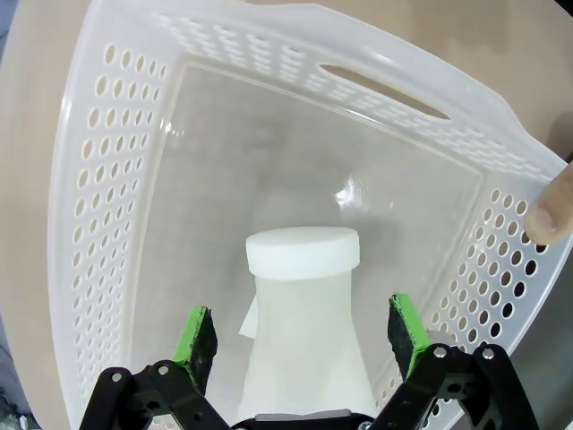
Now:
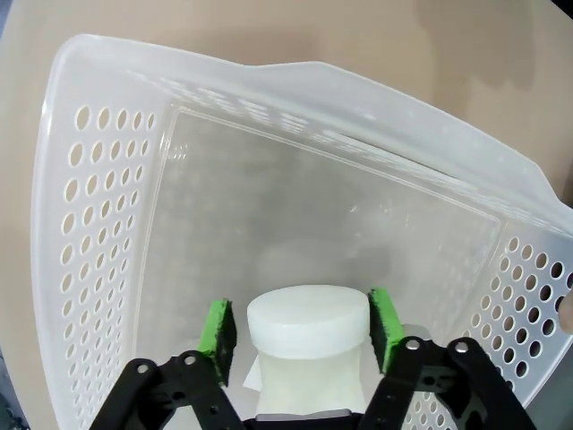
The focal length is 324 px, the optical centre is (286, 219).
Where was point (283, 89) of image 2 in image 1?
[285, 25]
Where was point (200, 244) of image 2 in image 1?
[201, 187]
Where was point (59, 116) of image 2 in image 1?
[90, 50]
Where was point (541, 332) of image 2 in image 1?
[524, 272]
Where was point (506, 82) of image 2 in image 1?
[485, 49]
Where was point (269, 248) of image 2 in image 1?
[265, 191]
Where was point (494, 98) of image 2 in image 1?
[474, 61]
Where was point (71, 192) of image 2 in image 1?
[91, 121]
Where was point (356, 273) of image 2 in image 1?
[347, 217]
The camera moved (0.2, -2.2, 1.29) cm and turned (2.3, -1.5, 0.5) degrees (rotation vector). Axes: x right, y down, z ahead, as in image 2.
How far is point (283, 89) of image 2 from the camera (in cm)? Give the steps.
Match in image 1: (285, 25)
Lens distortion: too large to triangulate
Depth by eye: about 7.0 cm
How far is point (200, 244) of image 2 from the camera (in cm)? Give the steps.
Match in image 1: (201, 187)
Lens distortion: small
Without the rotation = (201, 187) rotated by (-2.3, 1.5, -0.5) degrees = (210, 201)
Disparity in y = 201 - 244 = -43 px
Pixels from centre = 201 - 219 = -18 px
Depth = (focal length * move down - pixels from centre * move ahead) / disparity = (324 * (-2.2) - (-18) * 1.29) / (-43) = (-712.8 - (-23.22)) / (-43) = -689.58 / (-43) = 16.0 cm
